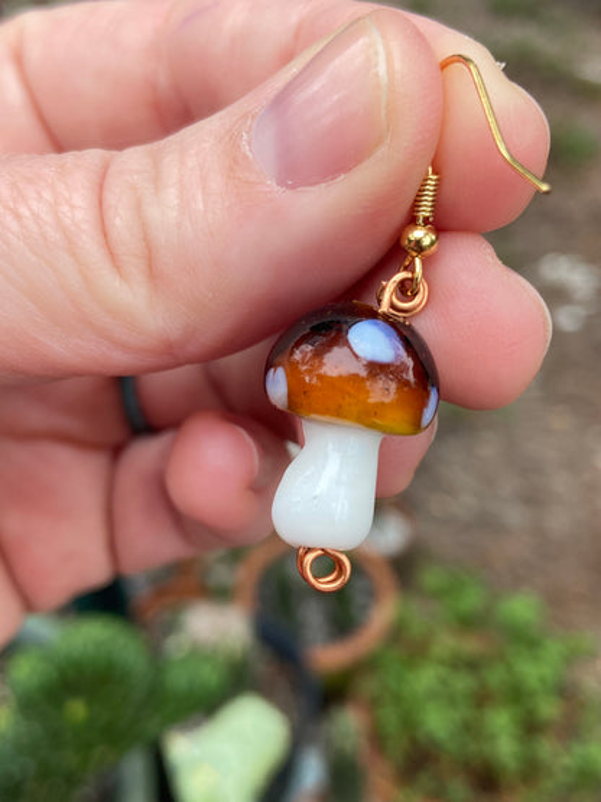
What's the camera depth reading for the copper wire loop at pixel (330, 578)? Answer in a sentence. The copper wire loop at pixel (330, 578) sits about 4.5 in away.
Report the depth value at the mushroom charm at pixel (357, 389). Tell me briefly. About 4.2 in from the camera.
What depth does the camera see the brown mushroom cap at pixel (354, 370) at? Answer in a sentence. The brown mushroom cap at pixel (354, 370) sits about 4.2 in away.
